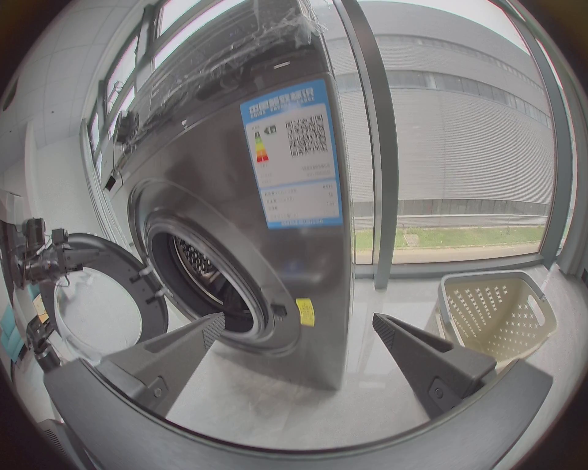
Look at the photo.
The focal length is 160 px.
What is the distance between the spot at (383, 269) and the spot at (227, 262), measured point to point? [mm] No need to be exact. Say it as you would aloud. Seven hundred twenty-five millimetres
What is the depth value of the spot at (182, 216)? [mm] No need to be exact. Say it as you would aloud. One hundred ninety millimetres
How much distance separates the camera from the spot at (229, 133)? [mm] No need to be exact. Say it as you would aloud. One hundred fourteen millimetres
